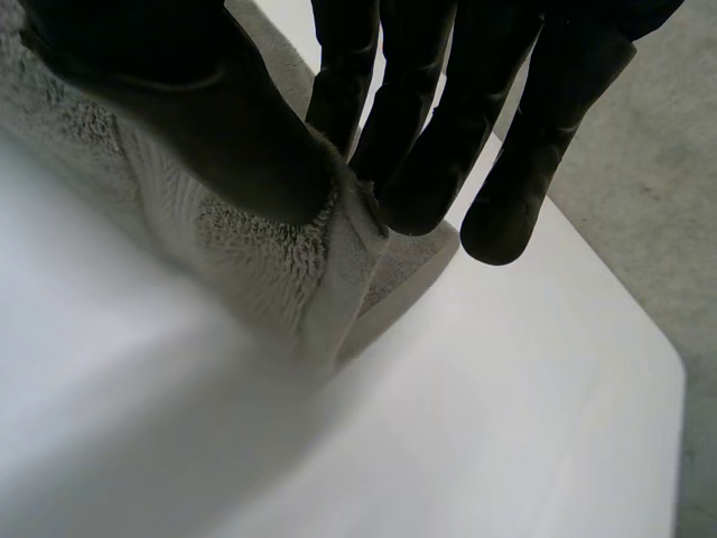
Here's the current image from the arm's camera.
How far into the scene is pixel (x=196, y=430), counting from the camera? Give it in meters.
Estimated at 0.202m.
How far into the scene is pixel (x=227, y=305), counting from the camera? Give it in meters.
Estimated at 0.230m.
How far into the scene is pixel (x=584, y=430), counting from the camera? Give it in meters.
Estimated at 0.393m.
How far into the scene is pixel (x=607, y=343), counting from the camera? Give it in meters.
Estimated at 0.517m.
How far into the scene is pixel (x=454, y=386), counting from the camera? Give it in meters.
Estimated at 0.321m.
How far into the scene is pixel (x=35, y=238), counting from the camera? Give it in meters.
Estimated at 0.200m.
